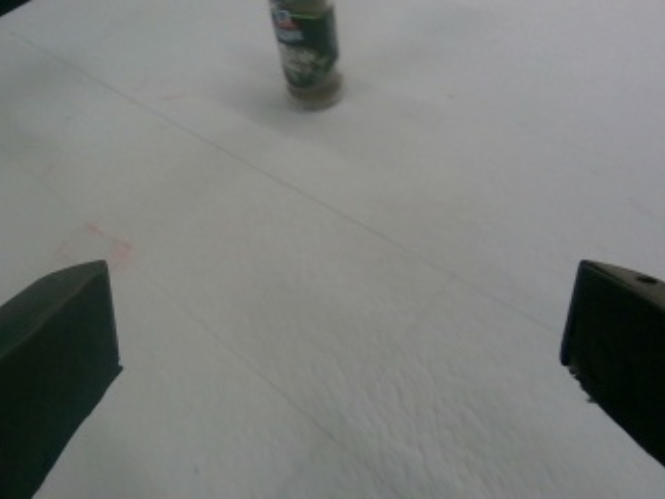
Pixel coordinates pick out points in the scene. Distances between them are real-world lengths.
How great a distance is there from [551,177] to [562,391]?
117 millimetres

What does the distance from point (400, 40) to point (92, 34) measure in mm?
287

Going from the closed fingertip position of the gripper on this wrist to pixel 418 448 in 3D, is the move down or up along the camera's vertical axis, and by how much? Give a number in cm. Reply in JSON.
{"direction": "down", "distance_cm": 7.0}

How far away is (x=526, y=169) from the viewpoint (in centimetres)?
25.4

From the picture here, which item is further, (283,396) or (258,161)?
(258,161)

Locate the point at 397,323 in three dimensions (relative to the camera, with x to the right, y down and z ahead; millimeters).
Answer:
(29, 34, 208)

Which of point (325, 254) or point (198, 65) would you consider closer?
point (325, 254)

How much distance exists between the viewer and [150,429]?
0.190 m

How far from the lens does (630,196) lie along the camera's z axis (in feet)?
0.775

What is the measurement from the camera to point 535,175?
25.0cm

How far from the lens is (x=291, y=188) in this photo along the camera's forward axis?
264mm

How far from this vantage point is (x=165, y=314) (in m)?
0.223

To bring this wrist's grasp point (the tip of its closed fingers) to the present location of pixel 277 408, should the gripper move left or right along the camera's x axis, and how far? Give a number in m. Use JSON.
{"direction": "left", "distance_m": 0.023}

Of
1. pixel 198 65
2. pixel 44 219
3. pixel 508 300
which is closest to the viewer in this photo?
pixel 508 300

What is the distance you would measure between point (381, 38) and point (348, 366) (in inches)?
10.22

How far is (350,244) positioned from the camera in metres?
0.236

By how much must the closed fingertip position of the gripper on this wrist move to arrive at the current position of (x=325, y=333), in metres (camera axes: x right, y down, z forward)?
(-0.003, 0.032, 0.096)

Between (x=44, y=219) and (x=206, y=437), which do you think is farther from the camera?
(x=44, y=219)

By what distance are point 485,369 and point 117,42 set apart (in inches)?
15.86

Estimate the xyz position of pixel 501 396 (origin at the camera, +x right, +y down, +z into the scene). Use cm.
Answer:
(6.7, 5.9, 18.6)

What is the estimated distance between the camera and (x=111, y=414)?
0.641 feet

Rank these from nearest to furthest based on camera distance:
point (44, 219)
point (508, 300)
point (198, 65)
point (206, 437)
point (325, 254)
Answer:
point (206, 437) < point (508, 300) < point (325, 254) < point (44, 219) < point (198, 65)

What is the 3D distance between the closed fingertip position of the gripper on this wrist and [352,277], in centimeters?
11.2

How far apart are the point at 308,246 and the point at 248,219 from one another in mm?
41

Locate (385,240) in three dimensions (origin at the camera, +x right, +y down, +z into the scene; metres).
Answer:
(0.027, -0.005, 0.235)

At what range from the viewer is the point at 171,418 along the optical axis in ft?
0.631

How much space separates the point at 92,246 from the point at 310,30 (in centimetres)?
17.8
